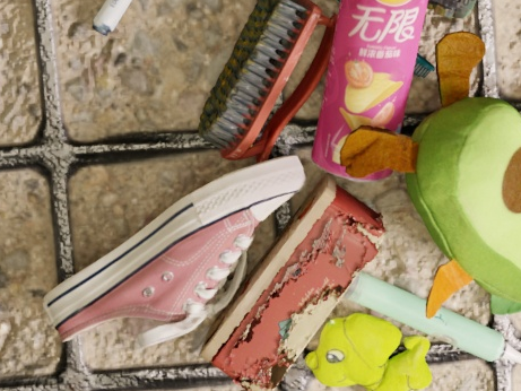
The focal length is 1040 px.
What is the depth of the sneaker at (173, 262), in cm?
82.2
